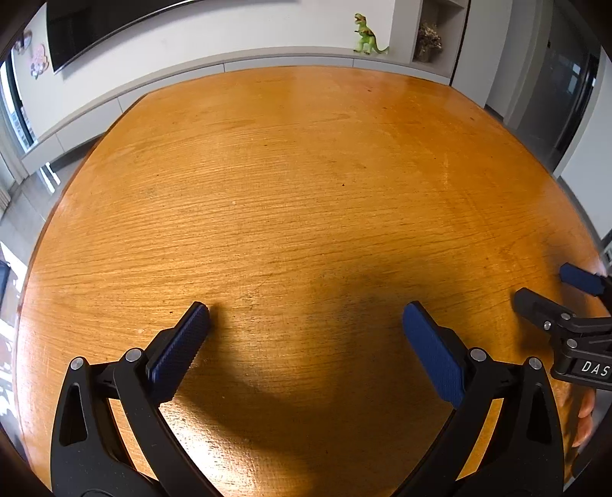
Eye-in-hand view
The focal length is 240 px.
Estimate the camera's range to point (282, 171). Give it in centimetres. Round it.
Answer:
It's roughly 16 cm from the lens.
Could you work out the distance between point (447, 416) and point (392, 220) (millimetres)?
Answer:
About 118 mm apart.
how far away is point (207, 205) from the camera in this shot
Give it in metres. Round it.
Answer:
Roughly 0.14 m.
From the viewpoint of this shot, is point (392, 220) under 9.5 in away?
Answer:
Yes.
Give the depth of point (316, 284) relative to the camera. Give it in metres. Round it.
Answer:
0.12 m from the camera.
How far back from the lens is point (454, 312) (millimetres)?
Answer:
Roughly 107 mm from the viewpoint.
